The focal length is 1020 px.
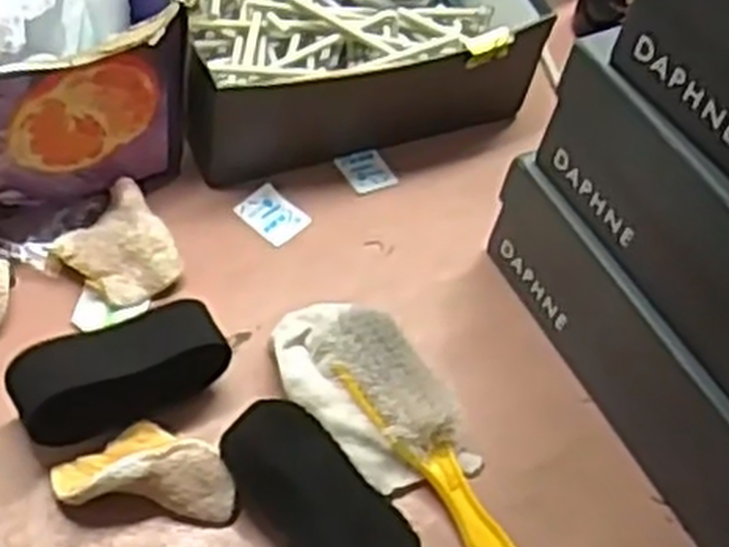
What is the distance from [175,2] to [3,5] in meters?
0.104

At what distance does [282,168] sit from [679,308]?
0.971 ft

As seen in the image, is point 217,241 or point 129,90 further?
point 217,241

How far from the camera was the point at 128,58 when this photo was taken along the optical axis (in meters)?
0.606

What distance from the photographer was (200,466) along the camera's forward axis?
1.850 feet

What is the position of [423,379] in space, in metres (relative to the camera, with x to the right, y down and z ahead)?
(0.034, 0.064, 0.614)

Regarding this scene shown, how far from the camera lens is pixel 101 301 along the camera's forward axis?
2.118 ft

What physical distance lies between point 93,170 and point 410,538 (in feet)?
1.045

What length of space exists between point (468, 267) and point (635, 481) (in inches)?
6.86

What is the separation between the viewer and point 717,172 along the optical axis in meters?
0.526

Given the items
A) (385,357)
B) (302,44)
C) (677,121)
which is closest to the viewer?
(677,121)

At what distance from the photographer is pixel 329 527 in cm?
53.6

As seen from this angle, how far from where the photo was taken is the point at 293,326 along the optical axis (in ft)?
2.094

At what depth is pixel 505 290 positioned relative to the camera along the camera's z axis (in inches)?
27.20

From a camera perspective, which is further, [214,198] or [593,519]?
[214,198]

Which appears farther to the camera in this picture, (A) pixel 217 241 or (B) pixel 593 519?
(A) pixel 217 241

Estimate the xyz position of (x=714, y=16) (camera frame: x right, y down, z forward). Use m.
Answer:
(0.159, -0.117, 0.497)

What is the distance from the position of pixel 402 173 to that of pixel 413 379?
198mm

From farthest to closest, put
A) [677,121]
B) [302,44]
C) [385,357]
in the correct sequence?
1. [302,44]
2. [385,357]
3. [677,121]

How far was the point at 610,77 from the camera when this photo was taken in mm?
570

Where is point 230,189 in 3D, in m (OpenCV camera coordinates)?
(-0.097, -0.060, 0.727)

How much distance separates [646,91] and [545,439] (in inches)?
8.75

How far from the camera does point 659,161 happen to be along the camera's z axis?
557 mm
